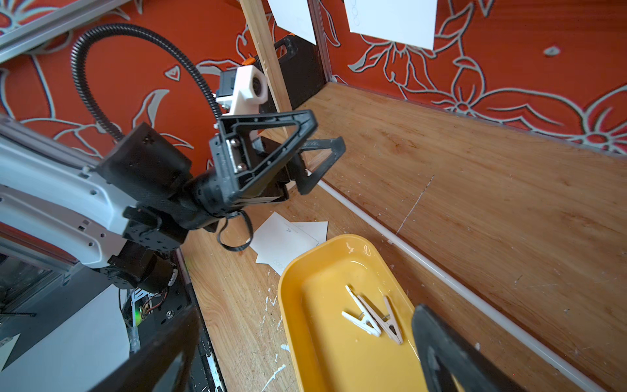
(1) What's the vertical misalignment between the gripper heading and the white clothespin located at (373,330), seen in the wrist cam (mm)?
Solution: Down by 223 mm.
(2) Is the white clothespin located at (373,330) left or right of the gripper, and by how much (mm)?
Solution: Right by 95 mm.
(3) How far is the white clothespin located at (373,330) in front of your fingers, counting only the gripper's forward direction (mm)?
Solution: 139 mm.
